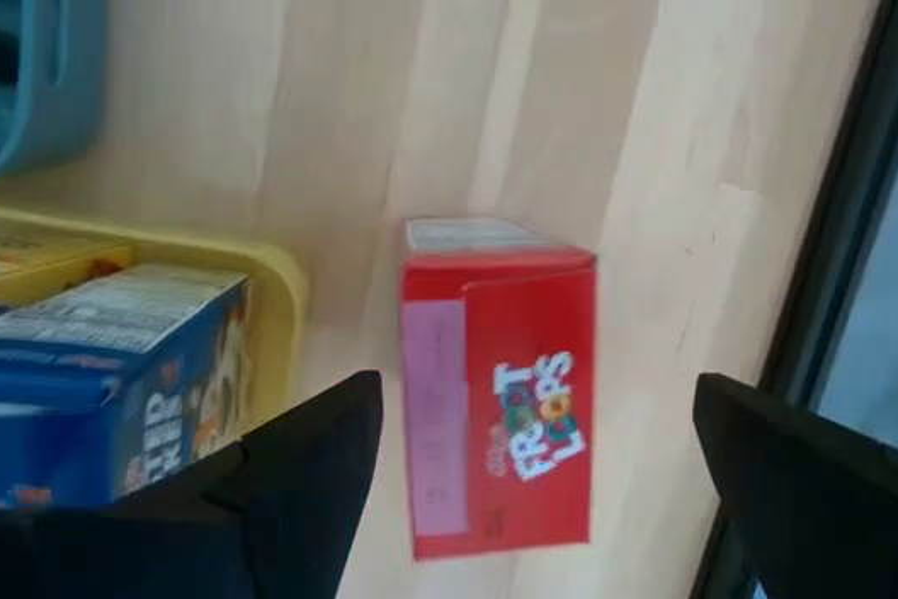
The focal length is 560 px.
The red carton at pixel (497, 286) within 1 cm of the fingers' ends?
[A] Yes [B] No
B
